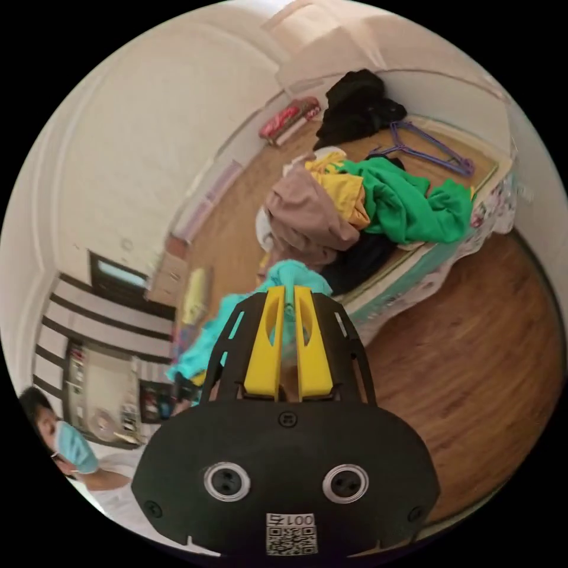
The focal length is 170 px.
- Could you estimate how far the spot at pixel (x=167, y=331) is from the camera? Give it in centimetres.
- That's 286 cm.
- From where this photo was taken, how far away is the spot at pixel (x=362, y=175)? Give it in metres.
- It's 0.27 m away.
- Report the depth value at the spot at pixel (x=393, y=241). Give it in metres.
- The spot at pixel (x=393, y=241) sits about 0.31 m away.
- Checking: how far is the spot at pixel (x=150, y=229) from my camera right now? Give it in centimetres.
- Close to 173 cm.
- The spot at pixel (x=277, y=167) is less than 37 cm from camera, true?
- no
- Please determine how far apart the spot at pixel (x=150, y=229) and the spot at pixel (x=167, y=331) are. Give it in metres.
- It's about 2.10 m.
